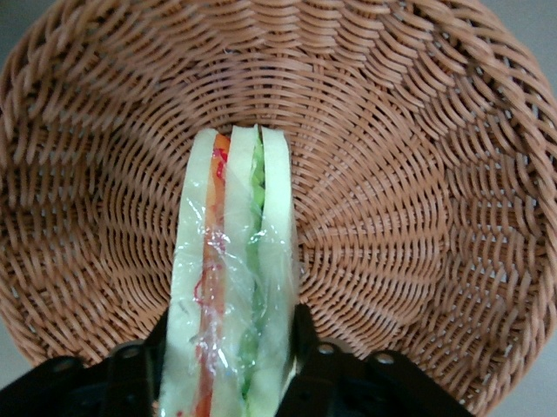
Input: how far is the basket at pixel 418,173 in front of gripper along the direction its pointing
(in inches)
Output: 1.3 inches
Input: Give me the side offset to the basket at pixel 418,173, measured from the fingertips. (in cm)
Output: right by 8.8 centimetres
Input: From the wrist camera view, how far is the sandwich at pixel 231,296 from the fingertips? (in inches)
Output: 1.4 inches
